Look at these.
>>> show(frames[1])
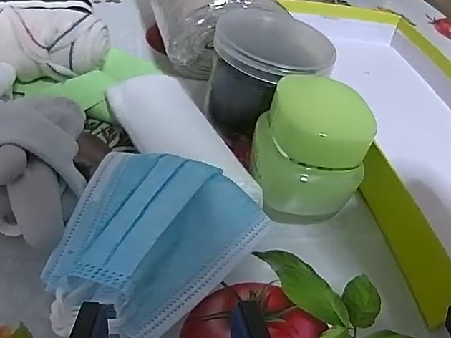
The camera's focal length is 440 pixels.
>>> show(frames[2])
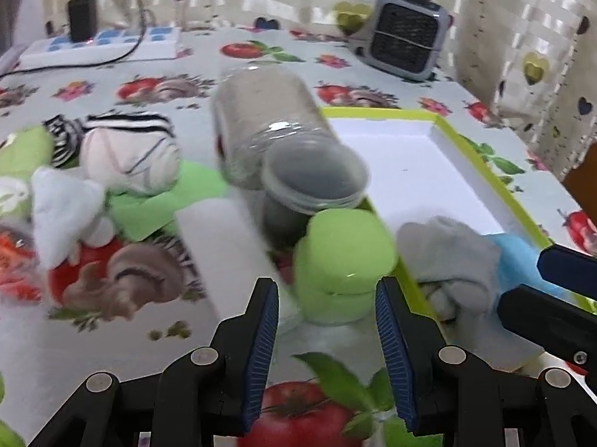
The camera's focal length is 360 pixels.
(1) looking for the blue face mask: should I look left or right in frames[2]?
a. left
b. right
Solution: b
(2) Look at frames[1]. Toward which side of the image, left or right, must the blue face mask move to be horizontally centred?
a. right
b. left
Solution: a
